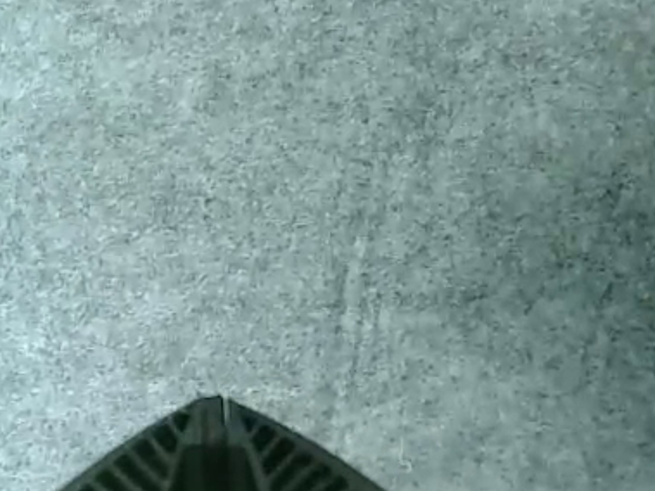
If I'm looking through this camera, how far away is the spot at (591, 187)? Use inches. Looks like 10.0 inches.
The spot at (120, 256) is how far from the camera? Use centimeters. Around 27.5 centimeters.
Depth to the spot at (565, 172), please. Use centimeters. 25.6 centimeters, roughly.
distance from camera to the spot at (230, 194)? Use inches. It's 10.7 inches away.
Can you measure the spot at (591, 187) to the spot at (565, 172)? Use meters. About 0.009 meters.
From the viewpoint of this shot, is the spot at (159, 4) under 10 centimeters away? Nope
